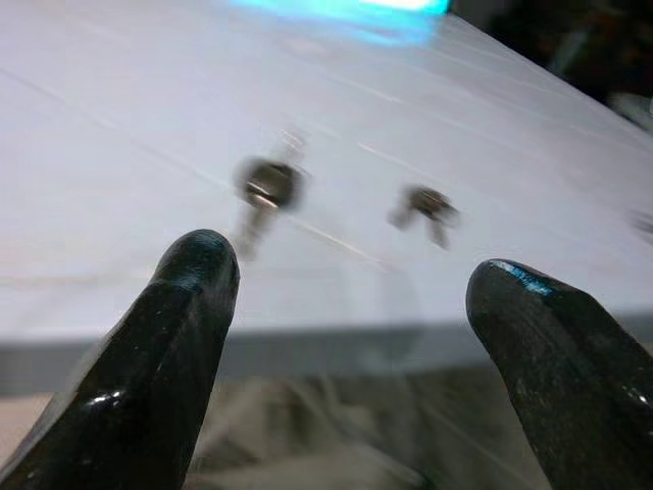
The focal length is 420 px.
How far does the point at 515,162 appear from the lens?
0.352m

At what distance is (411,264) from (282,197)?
0.086 metres

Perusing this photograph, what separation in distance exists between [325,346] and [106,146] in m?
0.190

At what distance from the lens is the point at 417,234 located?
0.255 metres

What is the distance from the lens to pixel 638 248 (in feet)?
0.934

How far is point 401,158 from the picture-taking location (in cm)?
32.1

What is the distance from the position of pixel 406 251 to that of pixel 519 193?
0.128 meters

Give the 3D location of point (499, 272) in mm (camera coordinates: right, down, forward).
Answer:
(38, 6, 93)

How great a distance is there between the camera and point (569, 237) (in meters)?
0.281

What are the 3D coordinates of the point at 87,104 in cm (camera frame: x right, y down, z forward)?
(-17.4, -10.2, 29.7)

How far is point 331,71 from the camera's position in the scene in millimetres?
436

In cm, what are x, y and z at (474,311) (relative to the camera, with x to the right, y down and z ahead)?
(3.6, 1.6, 10.3)

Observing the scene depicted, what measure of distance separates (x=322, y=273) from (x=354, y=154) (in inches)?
4.97

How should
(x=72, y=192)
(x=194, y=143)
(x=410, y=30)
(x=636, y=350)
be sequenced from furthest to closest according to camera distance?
1. (x=410, y=30)
2. (x=194, y=143)
3. (x=72, y=192)
4. (x=636, y=350)

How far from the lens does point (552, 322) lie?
72 mm

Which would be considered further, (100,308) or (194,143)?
(194,143)

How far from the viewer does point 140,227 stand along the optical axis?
218mm

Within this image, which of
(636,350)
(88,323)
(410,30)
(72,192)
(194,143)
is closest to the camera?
(636,350)

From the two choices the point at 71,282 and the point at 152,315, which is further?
the point at 71,282

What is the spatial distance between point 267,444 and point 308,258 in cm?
76.8

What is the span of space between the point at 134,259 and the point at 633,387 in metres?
0.199

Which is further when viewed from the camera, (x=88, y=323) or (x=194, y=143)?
(x=194, y=143)

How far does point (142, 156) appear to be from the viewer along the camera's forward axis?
262mm
